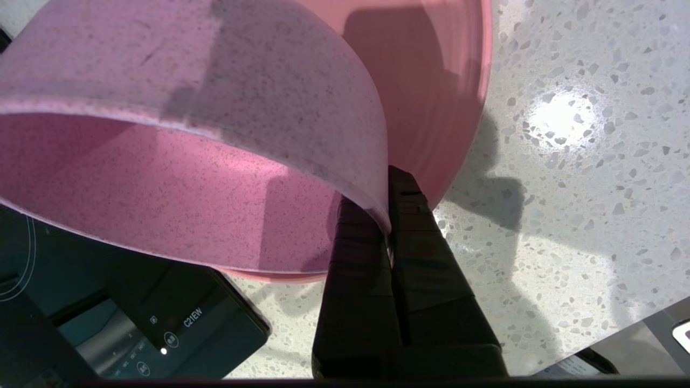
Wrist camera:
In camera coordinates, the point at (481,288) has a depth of 17.4 cm.
